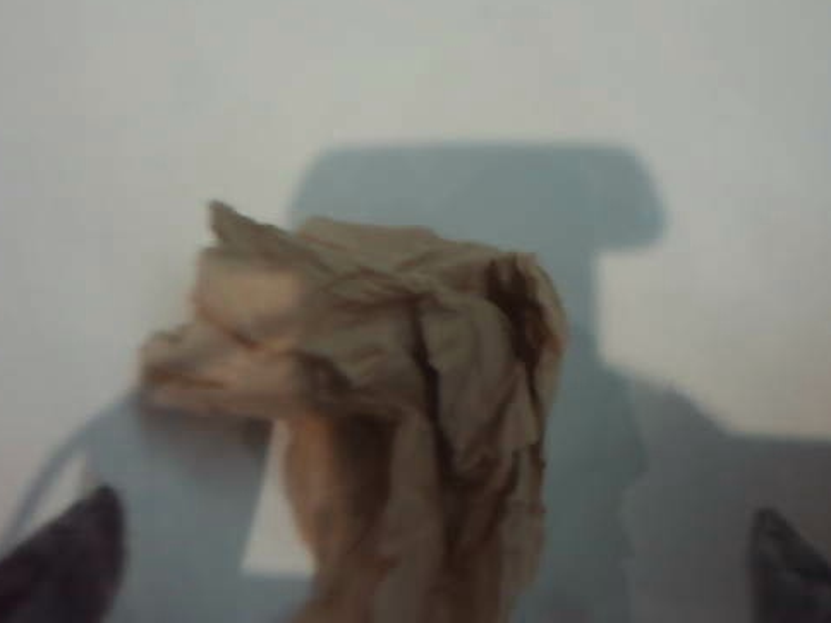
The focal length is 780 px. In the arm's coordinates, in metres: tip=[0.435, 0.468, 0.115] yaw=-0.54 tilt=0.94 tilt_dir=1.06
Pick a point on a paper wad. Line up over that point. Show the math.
Paper wad: pixel (400, 347)
Where the gripper would land: (467, 518)
Offset right in the picture ~ -0.011 m
Offset up in the picture ~ 0.026 m
Picture right, in the arm's axes = (cos(yaw), sin(yaw)) = (cos(-0.54), sin(-0.54)) = (0.858, -0.514)
Picture up, in the arm's axes = (-sin(yaw), cos(yaw)) = (0.514, 0.858)
Move = offset right * picture right + offset up * picture up = -0.011 * (0.858, -0.514) + 0.026 * (0.514, 0.858) = (0.004, 0.028) m
New position = tip + move = (0.435, 0.468) + (0.004, 0.028) = (0.439, 0.496) m
Distance to move = sqrt(0.004**2 + 0.028**2) = 0.028 m
Already lined up (within 0.02 m)? 0.028 >= 0.02, so no
